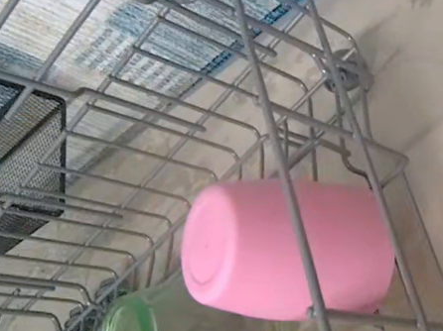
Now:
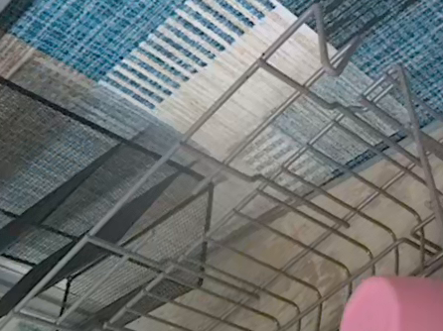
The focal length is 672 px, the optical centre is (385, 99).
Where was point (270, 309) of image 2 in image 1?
[140, 227]
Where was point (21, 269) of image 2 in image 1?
out of view
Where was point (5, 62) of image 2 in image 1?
out of view
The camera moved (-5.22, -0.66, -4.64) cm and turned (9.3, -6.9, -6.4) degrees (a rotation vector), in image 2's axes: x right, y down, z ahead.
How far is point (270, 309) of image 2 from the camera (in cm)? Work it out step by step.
Match in image 1: (140, 227)
Lens distortion: small, but non-square pixels can throw off triangulation
Depth by eye ≈ 72.2 cm
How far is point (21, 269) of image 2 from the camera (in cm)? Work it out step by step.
Match in image 1: out of view, so can't triangulate
Depth by eye ≈ 89.9 cm
